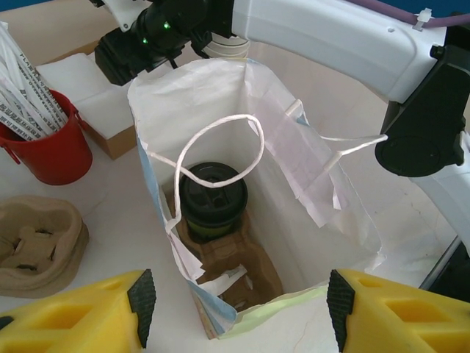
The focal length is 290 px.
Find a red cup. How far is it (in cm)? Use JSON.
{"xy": [48, 151], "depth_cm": 38.7}
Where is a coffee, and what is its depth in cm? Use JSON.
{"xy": [213, 200], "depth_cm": 34.6}
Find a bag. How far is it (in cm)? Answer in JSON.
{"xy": [308, 184], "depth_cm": 25.2}
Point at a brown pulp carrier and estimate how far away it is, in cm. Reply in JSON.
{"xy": [247, 277], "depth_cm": 42.2}
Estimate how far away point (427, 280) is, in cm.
47.2
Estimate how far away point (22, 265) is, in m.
0.341
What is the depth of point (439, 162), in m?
0.267
